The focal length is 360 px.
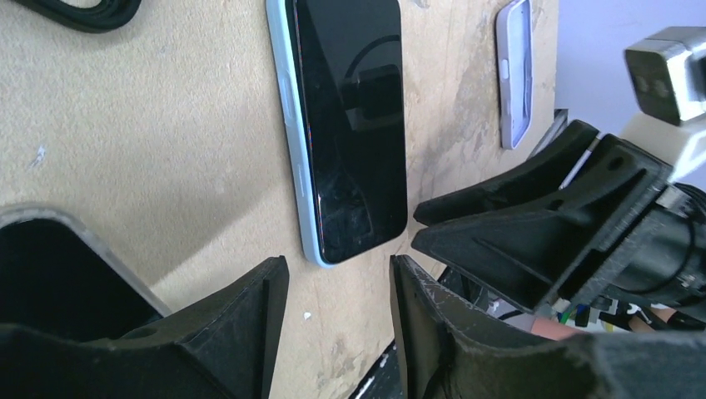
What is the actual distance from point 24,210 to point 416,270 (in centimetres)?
12.2

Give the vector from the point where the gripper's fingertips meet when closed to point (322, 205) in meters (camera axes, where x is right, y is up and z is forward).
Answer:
(-0.011, 0.024, 0.045)

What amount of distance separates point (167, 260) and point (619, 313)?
1476 millimetres

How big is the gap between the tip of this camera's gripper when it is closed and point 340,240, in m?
0.060

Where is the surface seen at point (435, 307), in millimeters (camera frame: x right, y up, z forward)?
(19, -26, 88)

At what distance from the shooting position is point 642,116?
7.89 inches

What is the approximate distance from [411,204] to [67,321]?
0.223 metres

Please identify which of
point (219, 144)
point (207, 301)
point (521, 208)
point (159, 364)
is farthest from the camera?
point (521, 208)

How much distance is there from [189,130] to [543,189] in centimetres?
20.5

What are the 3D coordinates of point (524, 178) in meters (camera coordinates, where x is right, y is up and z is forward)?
(0.106, 0.015, 0.226)

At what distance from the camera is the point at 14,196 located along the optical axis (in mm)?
109

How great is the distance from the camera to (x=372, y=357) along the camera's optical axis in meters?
0.286

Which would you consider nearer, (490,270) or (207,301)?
(207,301)

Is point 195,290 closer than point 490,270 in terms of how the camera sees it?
Yes

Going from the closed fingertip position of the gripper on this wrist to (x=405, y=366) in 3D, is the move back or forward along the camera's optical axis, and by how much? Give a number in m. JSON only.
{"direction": "back", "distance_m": 0.030}

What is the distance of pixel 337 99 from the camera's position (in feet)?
0.613

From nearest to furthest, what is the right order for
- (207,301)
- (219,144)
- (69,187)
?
(207,301)
(69,187)
(219,144)

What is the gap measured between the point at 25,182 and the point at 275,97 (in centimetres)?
10.0

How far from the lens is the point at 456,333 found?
0.069 meters

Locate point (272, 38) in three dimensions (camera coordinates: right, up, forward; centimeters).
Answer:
(-4.0, 7.6, 16.5)

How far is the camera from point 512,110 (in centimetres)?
38.0

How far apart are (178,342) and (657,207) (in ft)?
0.678

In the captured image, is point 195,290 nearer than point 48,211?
No

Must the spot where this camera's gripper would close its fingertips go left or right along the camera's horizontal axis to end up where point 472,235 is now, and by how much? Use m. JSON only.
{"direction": "right", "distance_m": 0.073}

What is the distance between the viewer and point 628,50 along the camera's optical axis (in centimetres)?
19.4

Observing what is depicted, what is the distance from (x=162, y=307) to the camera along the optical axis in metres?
0.144

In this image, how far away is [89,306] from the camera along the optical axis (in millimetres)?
121
